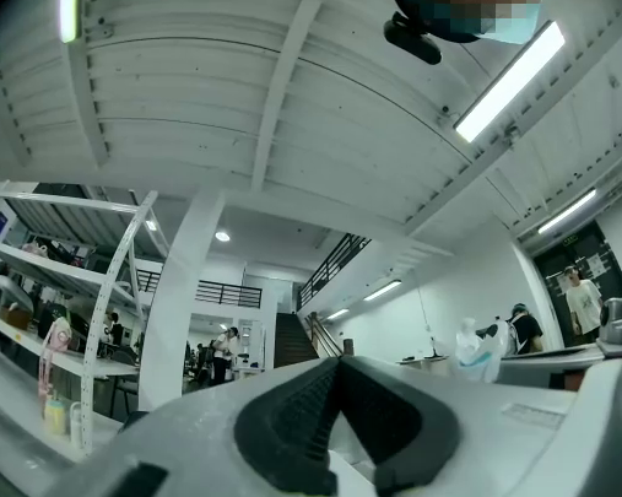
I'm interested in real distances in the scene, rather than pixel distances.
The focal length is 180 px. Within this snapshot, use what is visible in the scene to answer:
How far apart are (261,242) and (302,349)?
4600 millimetres

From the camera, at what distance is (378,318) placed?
4.223 meters

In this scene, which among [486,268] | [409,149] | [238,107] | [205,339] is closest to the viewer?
[238,107]

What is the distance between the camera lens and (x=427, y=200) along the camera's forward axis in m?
2.049

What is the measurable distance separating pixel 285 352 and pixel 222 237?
16.111ft

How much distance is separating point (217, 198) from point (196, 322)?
6355mm

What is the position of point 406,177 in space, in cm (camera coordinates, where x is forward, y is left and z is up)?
(182.0, -102.4, 80.4)

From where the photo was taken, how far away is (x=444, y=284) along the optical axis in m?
2.766

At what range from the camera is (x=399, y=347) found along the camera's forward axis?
3333 mm

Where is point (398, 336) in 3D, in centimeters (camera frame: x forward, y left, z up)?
(346.5, -188.2, -191.9)

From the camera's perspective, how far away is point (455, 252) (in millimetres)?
2686

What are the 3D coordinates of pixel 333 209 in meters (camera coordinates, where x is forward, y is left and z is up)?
(2.113, -0.249, 0.457)

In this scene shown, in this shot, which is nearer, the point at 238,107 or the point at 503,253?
the point at 238,107

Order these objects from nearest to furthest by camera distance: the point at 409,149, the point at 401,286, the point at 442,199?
the point at 409,149
the point at 442,199
the point at 401,286

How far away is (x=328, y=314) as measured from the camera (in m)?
5.452

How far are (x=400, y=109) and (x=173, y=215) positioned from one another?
5.977 meters

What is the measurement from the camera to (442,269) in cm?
289.0

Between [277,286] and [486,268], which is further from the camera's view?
[277,286]

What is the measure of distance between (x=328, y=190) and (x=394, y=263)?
2.058 metres

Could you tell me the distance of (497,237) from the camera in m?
2.016

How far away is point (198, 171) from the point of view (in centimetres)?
175.3

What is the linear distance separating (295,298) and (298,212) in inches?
205.79

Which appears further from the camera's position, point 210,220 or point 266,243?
point 266,243
